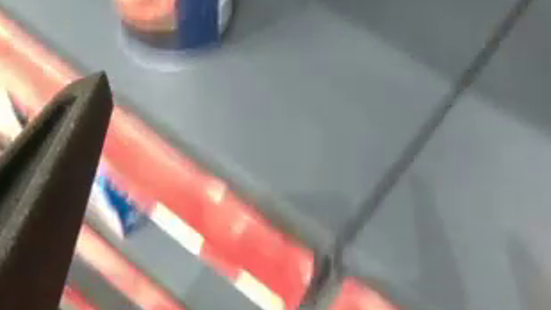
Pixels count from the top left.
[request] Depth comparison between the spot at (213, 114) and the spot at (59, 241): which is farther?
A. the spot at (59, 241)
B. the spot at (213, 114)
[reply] B
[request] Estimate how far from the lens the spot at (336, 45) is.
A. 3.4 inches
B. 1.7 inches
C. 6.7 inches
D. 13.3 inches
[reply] D
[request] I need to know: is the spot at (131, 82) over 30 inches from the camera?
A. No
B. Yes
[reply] A
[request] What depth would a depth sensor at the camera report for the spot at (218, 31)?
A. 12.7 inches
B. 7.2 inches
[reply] A
